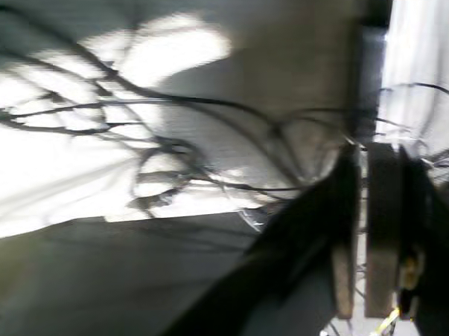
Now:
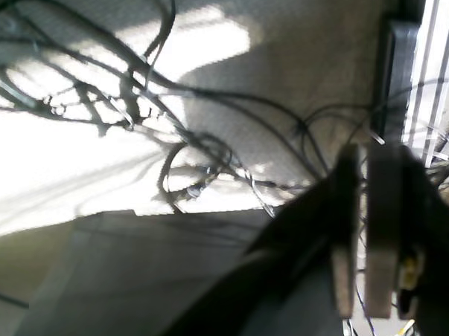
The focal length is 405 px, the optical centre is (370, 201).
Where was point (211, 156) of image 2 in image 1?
[183, 161]
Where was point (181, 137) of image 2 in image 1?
[152, 144]
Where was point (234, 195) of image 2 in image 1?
[208, 199]
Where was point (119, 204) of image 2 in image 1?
[90, 211]
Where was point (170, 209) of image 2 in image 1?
[143, 215]
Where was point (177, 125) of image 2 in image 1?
[147, 131]
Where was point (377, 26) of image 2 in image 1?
[348, 31]
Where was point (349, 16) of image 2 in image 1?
[319, 22]
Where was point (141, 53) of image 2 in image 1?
[108, 61]
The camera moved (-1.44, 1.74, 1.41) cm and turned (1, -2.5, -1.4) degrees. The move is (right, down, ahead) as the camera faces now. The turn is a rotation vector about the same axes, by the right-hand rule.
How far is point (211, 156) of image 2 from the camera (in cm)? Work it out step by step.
In image 1: (183, 161)
Lens distortion: small
Without the rotation = (183, 161) rotated by (-1, 2.5, 1.4) degrees = (205, 165)
Disparity in y = 165 - 156 = 9 px, too small to triangulate
Depth by eye ~ 84.8 cm
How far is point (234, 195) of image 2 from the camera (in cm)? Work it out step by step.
In image 1: (208, 199)
Lens distortion: small
Without the rotation = (208, 199) rotated by (-1, 2.5, 1.4) degrees = (228, 202)
Disparity in y = 202 - 195 = 7 px, too small to triangulate
Depth by eye ~ 91.7 cm
